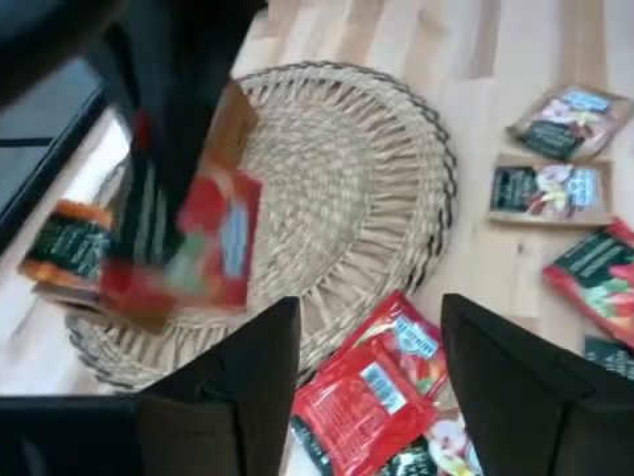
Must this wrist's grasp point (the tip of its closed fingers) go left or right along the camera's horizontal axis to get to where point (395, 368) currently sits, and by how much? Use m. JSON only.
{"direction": "right", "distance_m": 0.034}

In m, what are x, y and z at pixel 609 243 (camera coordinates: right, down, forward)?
(0.183, 0.004, 0.258)

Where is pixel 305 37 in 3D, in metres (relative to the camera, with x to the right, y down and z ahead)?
(-0.013, -0.240, 0.515)

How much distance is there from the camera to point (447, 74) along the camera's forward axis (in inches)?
15.64

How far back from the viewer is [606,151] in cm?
29.7

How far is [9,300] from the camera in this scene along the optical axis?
1.432 feet

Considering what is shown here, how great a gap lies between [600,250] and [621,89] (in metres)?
0.15

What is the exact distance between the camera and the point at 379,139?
377 mm

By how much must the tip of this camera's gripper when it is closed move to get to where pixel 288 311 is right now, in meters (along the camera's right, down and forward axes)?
(-0.021, -0.004, -0.014)

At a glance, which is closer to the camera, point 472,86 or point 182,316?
point 182,316

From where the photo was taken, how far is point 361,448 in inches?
9.48

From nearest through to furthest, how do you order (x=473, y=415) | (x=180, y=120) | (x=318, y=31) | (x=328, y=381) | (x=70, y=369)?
(x=473, y=415) < (x=180, y=120) < (x=328, y=381) < (x=70, y=369) < (x=318, y=31)

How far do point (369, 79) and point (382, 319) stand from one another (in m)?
0.25

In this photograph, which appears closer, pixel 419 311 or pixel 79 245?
pixel 419 311

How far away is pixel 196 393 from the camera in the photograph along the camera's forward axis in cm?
6.1

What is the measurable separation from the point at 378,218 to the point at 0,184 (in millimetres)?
2568

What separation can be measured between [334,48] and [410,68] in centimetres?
10.5

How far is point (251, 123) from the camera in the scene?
44.1 cm

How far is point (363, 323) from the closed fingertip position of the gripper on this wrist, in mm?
182

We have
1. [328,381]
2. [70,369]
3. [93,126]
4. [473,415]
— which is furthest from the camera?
[93,126]

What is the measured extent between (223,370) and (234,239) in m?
0.13

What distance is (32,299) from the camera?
1.399 ft

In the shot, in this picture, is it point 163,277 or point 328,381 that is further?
point 328,381

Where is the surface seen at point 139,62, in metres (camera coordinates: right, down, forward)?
(-0.059, -0.059, 0.145)

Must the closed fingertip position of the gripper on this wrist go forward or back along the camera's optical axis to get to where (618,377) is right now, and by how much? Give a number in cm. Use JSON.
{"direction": "back", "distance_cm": 4.7}

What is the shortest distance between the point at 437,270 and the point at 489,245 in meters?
0.04

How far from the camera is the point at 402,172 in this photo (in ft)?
1.14
